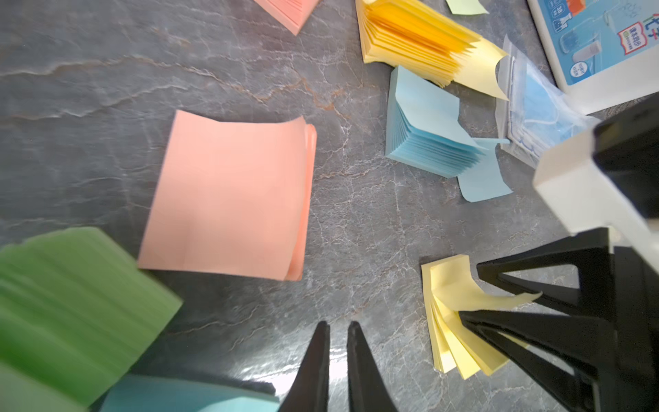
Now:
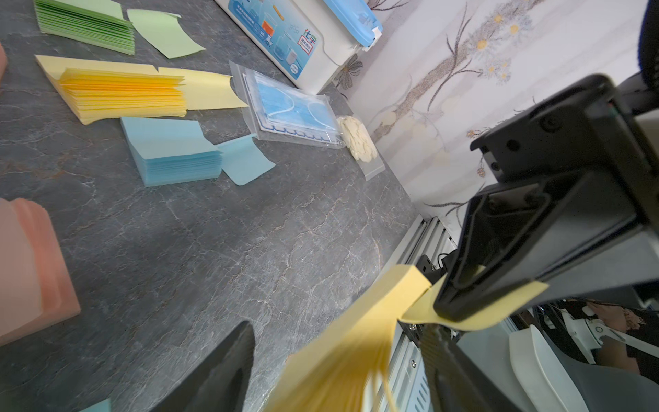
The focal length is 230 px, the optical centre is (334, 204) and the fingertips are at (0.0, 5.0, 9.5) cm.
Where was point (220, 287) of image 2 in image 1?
[406, 324]
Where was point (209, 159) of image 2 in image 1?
[461, 154]
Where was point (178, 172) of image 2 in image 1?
[423, 155]
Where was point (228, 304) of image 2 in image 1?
[406, 352]
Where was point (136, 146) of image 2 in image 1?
[402, 105]
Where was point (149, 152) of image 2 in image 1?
[414, 119]
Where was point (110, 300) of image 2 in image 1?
[316, 274]
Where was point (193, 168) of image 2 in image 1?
[439, 156]
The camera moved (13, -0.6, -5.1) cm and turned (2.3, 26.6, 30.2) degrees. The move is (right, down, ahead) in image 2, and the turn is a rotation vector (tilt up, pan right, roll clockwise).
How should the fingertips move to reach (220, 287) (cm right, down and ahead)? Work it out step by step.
Same point in image 1: (406, 324)
Lens distortion: small
With the camera's turn undone = (406, 324) rotated by (-2.3, -26.6, -30.2) degrees = (351, 302)
Disparity in x = 351 − 220 = 131 px
Pixels from centre = 351 − 334 = 17 px
Depth = (focal length × move right − pixels from centre × move ahead) ÷ disparity = (230 × 13 − 17 × (-5.1)) ÷ 131 = (2990 − (-86.7)) ÷ 131 = 3076.7 ÷ 131 = 23.5 cm
Right of the camera ≈ -11.7 cm
Down from the camera ≈ 8.0 cm
From the fingertips = (right, down, depth) − fingertips = (-11.7, 8.0, 23.5) − (0.0, 5.0, 9.5) = (-11.7, 3.0, 14.0) cm
Would closing now pinch that exact spot? no
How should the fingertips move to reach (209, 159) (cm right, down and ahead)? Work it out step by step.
Same point in image 1: (461, 154)
Lens distortion: small
With the camera's turn undone = (461, 154) rotated by (-2.3, -26.6, -30.2) degrees = (313, 143)
Disparity in x = 313 − 209 = 104 px
Pixels from centre = 313 − 334 = -21 px
Depth = (focal length × move right − pixels from centre × move ahead) ÷ disparity = (230 × 13 − (-21) × (-5.1)) ÷ 104 = (2990 − 107.1) ÷ 104 = 2882.9 ÷ 104 = 27.7 cm
Right of the camera ≈ -15.1 cm
Down from the camera ≈ -5.0 cm
From the fingertips = (right, down, depth) − fingertips = (-15.1, -5.0, 27.7) − (0.0, 5.0, 9.5) = (-15.1, -10.0, 18.2) cm
Would closing now pinch that exact spot? no
